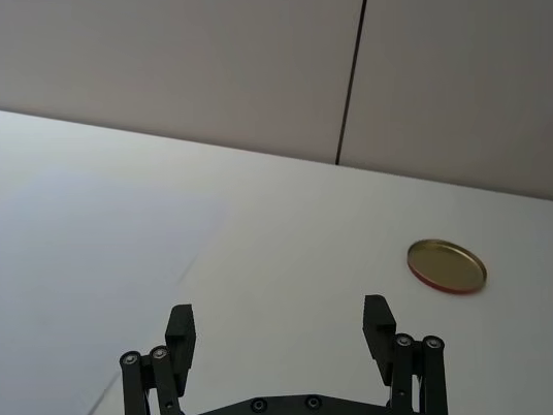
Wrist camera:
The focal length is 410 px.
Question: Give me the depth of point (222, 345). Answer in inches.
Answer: around 10.9 inches

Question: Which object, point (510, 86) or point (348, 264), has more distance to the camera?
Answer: point (510, 86)

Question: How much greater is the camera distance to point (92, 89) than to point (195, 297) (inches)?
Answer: around 8.1 inches

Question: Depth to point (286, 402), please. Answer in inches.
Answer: around 4.4 inches

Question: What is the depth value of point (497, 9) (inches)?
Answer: around 15.1 inches

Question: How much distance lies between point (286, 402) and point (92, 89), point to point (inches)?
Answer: around 20.1 inches

